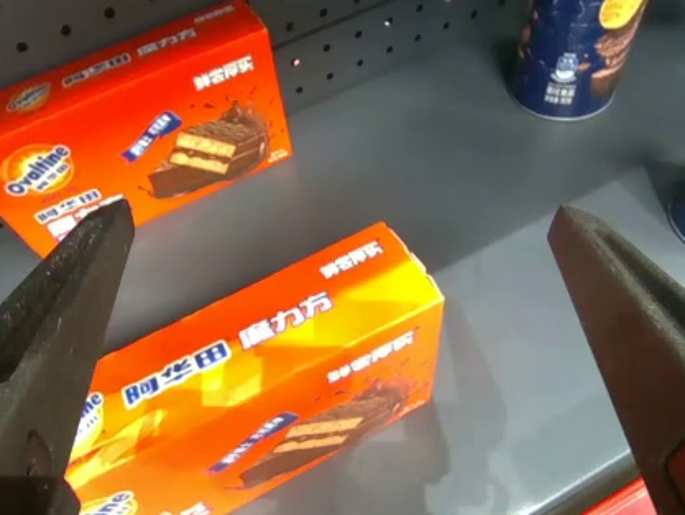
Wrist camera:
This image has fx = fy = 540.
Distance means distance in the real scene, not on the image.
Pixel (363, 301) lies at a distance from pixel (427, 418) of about 10 cm.
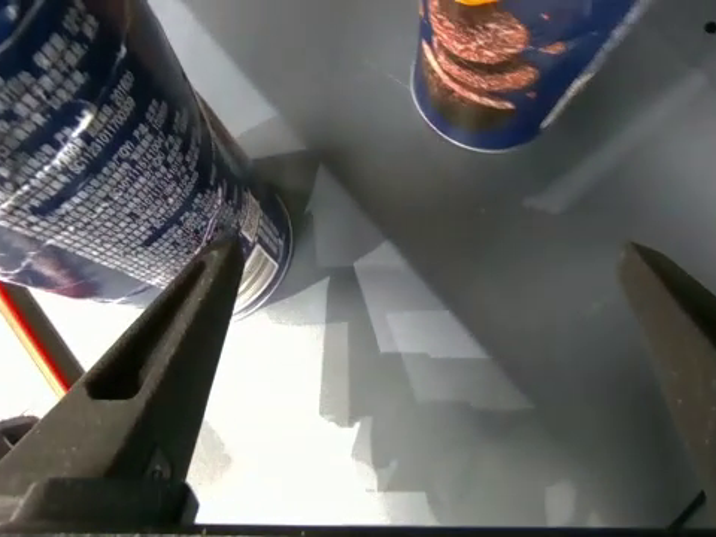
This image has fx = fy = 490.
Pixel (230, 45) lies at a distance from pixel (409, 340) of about 16 cm.
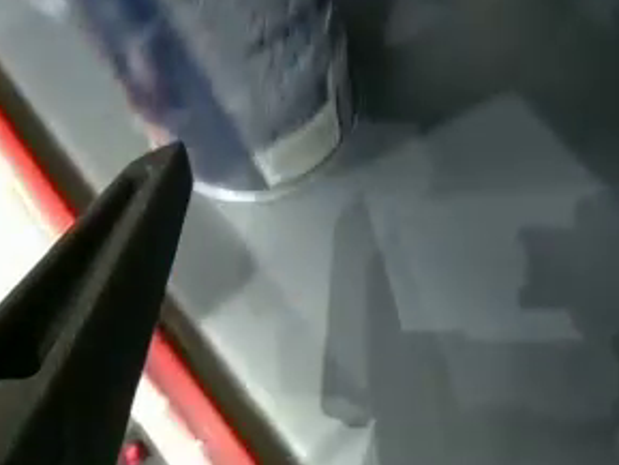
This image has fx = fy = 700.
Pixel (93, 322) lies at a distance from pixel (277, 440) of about 13 cm.
